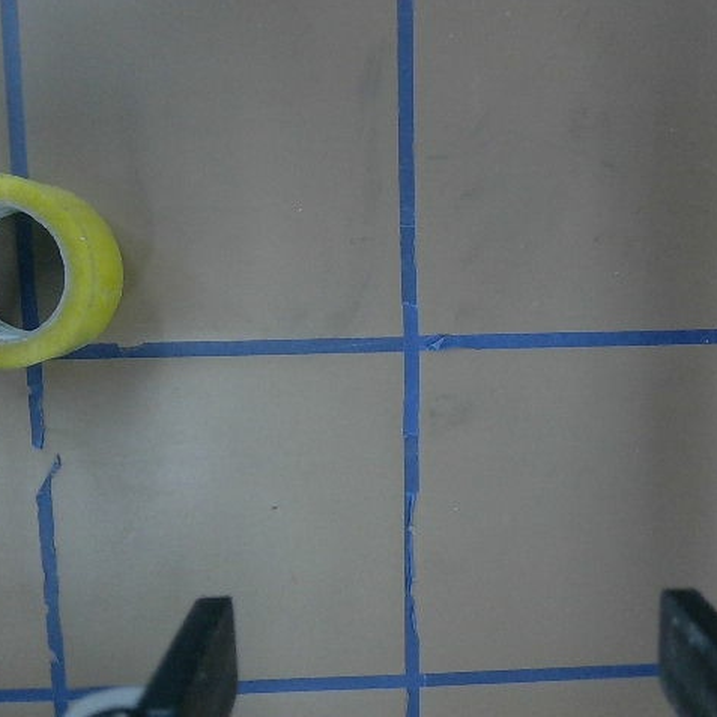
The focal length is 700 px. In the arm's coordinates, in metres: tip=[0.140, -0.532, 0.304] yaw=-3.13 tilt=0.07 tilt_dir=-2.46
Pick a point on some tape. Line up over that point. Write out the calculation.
Tape: pixel (96, 280)
Spot straight below the gripper: (389, 417)
Error right in the image: about -0.168 m
Error up in the image: about 0.092 m
Image right, in the arm's axes = (cos(yaw), sin(yaw)) = (cos(-3.13), sin(-3.13)) = (-1.000, -0.012)
Image up, in the arm's axes = (-sin(yaw), cos(yaw)) = (0.012, -1.000)
Move = error right * image right + error up * image up = -0.168 * (-1.000, -0.012) + 0.092 * (0.012, -1.000) = (0.169, -0.090) m
New position = tip + move = (0.140, -0.532) + (0.169, -0.090) = (0.309, -0.622) m
Length of the move = sqrt(0.169^2 + (-0.090)^2) = 0.191 m
Lined up already (within 0.02 m)? 0.191 >= 0.02, so no
